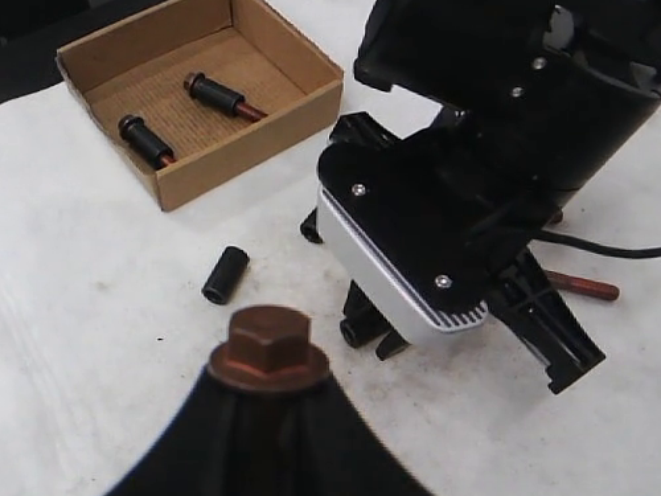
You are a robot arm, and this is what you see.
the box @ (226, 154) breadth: 16 cm.
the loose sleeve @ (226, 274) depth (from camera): 40 cm.
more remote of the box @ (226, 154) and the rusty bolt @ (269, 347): The box.
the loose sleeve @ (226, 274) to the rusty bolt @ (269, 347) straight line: 29 cm.
